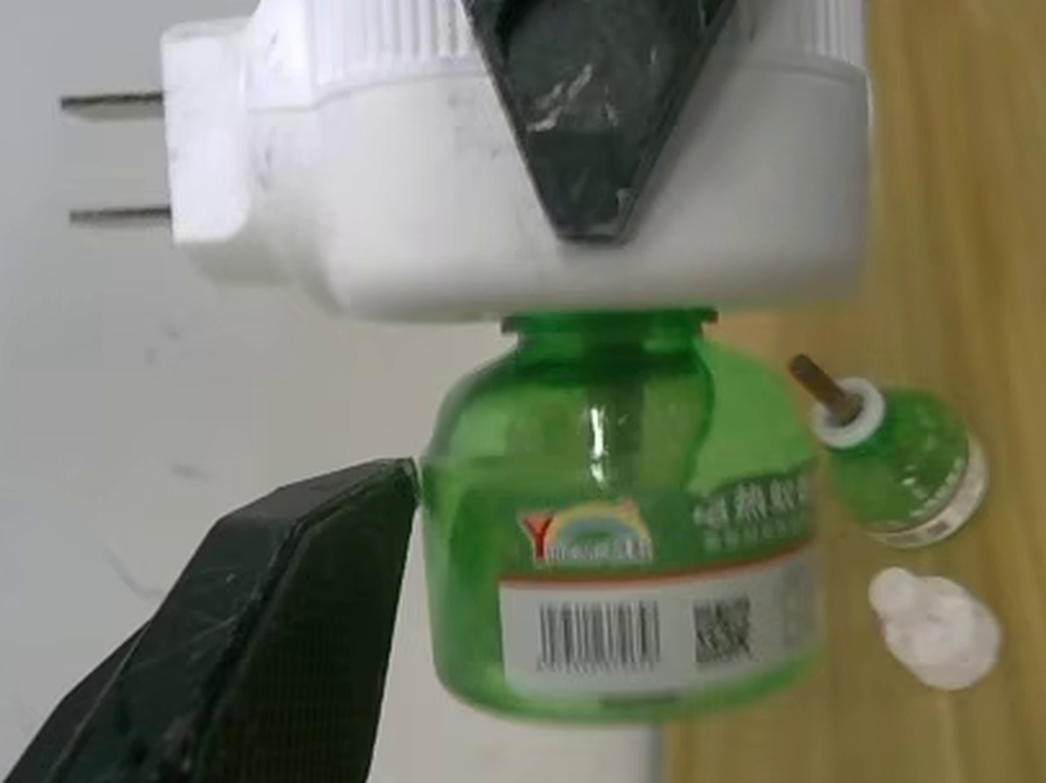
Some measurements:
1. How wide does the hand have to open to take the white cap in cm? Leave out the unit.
2.8
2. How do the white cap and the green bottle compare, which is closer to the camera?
green bottle
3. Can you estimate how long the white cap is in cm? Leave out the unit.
4.0
